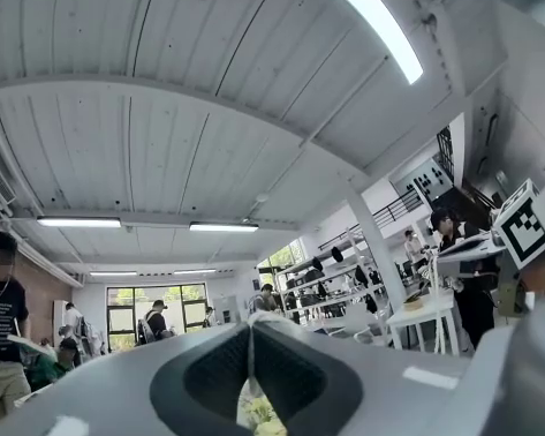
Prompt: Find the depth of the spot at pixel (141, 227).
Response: 261.9 centimeters

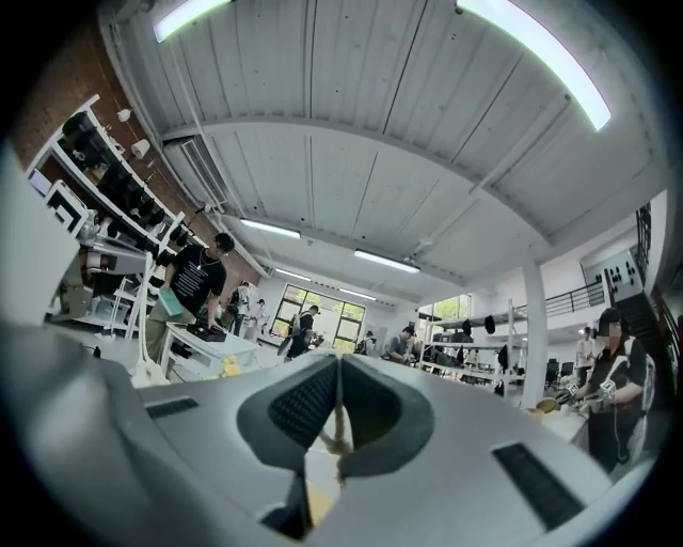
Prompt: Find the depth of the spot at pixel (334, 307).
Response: 517.3 centimeters

